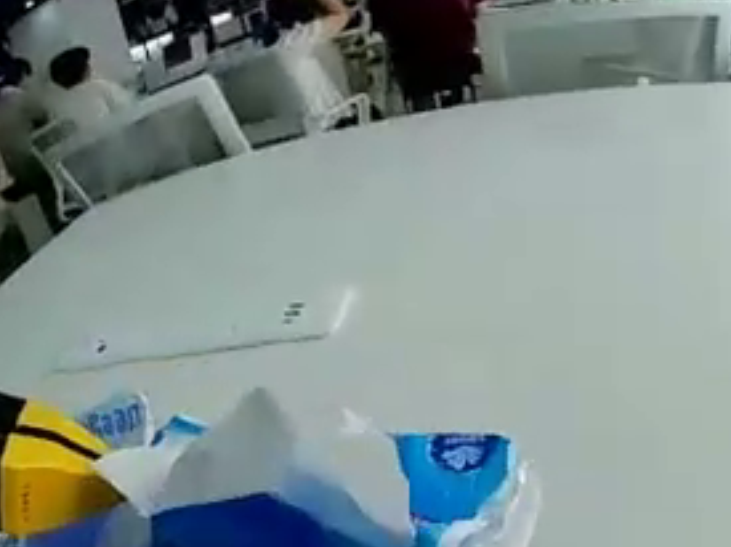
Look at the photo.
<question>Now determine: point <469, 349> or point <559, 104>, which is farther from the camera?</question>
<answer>point <559, 104></answer>
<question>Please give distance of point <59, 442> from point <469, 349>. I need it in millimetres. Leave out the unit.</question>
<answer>249</answer>
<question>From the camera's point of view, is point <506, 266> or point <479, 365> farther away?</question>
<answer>point <506, 266></answer>
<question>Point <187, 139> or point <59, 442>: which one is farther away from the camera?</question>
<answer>point <187, 139></answer>
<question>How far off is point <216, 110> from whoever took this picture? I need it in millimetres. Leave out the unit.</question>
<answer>1069</answer>
